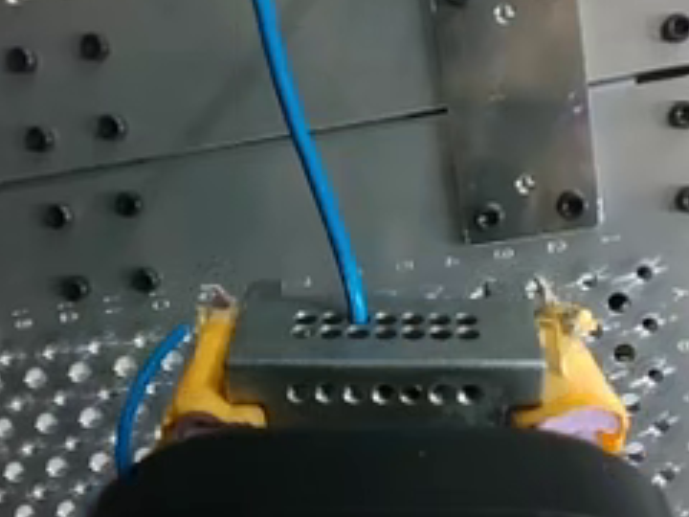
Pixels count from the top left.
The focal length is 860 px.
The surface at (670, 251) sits 31.5 cm from the camera.
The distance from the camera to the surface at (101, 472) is 37.3 cm.
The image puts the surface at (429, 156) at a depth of 32.5 cm.
